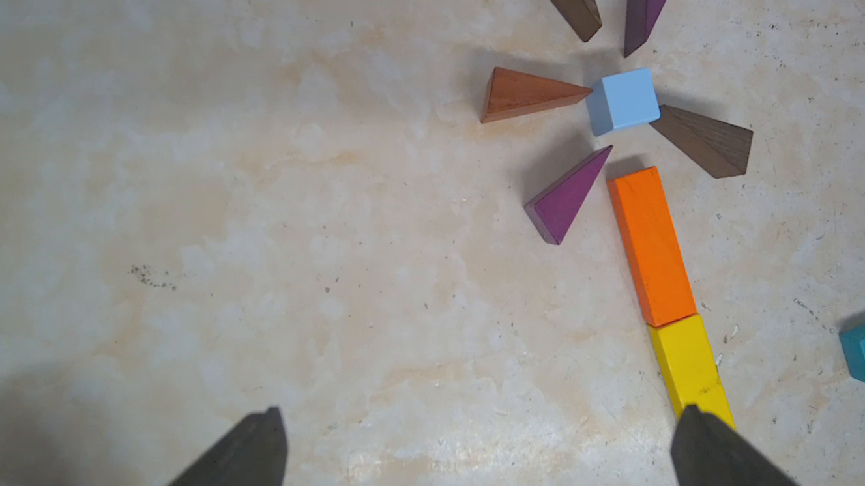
The orange bar sits 267 millimeters from the camera.
The orange bar has a width of 32 millimeters.
